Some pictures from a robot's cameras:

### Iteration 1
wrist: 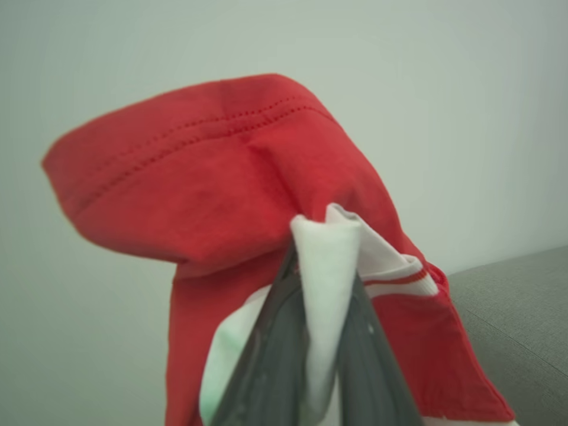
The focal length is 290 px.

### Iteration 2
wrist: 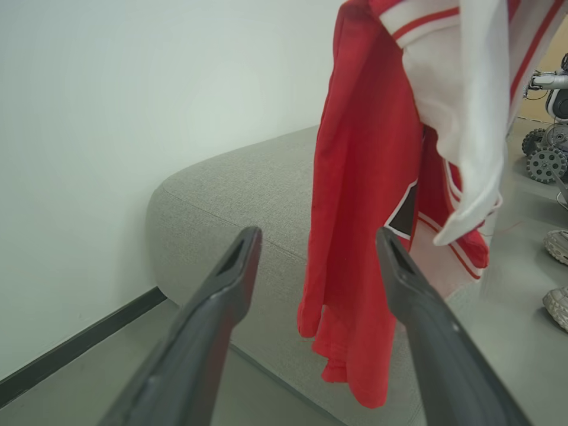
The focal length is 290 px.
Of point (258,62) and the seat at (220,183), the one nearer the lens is the seat at (220,183).
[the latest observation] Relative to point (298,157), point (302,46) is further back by 207mm.
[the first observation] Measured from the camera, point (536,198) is 689mm away.
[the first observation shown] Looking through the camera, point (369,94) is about 543mm away.
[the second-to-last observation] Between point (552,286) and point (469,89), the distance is 443mm.
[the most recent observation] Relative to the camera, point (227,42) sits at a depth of 589mm.
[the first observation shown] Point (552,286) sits 499mm from the camera.
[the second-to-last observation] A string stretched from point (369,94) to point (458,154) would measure 259mm.
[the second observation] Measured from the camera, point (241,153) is 594mm away.
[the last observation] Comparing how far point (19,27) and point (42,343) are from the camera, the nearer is point (19,27).
